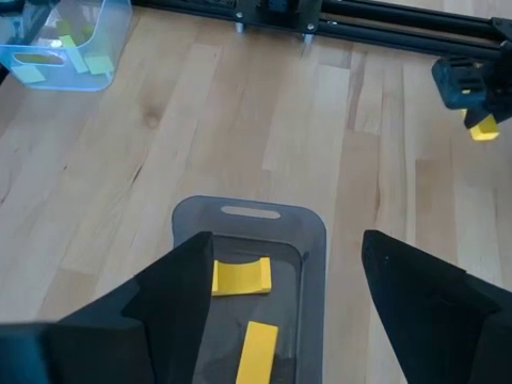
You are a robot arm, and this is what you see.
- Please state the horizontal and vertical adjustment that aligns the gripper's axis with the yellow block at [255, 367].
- 1.7 cm left, 20.8 cm down
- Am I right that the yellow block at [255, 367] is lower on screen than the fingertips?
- Yes
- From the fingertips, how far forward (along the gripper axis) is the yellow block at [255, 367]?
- Approximately 14.4 cm
